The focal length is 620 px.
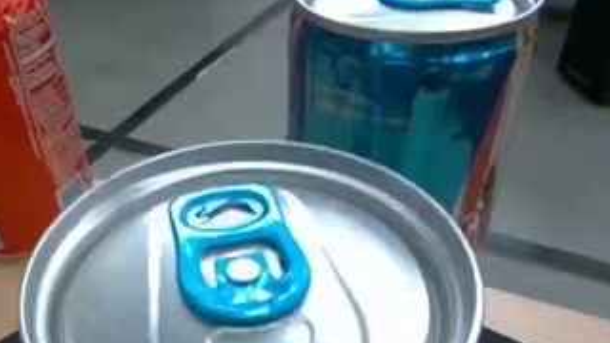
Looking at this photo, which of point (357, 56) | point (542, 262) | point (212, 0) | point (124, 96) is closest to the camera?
point (357, 56)

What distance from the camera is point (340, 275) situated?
0.084 m

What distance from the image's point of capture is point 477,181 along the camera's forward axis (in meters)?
0.148

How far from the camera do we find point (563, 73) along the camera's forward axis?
228.4cm

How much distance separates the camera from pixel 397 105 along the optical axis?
0.131 metres

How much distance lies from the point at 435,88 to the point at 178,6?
284.6 centimetres

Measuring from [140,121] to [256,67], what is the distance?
0.520 meters

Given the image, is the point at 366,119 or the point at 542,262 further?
the point at 542,262

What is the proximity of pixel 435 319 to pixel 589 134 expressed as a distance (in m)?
2.113

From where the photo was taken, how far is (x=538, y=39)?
2554mm

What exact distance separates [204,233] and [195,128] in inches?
76.02

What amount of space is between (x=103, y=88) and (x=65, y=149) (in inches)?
81.35

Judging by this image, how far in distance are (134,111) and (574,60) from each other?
1.450m

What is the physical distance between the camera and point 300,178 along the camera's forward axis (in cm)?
9.9

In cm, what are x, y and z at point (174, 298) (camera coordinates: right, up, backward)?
(-1.7, -1.7, -7.9)

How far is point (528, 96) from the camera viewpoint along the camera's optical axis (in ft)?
7.305

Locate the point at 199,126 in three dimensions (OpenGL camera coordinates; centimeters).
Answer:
(-34.3, 14.3, -199.2)

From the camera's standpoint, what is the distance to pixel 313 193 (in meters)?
0.097

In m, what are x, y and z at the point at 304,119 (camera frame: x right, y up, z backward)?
(-0.001, 0.012, -0.146)

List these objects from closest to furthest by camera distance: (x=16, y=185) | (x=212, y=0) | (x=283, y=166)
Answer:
(x=283, y=166)
(x=16, y=185)
(x=212, y=0)

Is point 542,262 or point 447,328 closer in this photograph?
point 447,328

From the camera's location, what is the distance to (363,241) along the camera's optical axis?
0.090 metres

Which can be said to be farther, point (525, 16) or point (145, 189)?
point (525, 16)
